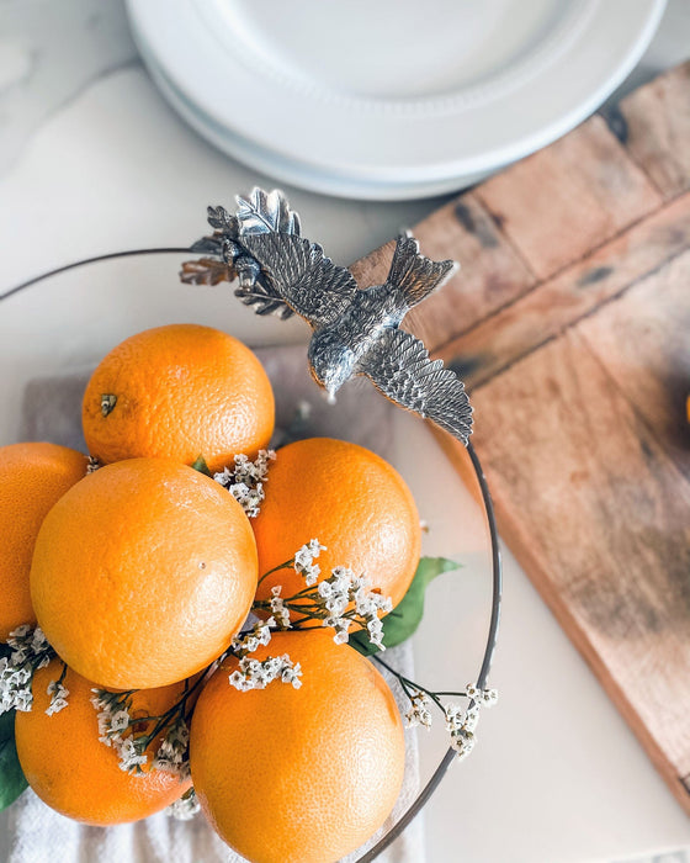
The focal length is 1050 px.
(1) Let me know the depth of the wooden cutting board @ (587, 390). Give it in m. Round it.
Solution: 0.51 m.
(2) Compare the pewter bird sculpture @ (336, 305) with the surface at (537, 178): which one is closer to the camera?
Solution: The pewter bird sculpture @ (336, 305).
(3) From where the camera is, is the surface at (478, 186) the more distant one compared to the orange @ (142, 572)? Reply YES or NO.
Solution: YES.
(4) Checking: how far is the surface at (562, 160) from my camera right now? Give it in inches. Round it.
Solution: 22 in.
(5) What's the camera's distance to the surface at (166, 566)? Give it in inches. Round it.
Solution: 13 in.
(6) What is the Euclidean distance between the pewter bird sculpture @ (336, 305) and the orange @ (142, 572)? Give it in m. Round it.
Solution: 0.12 m.
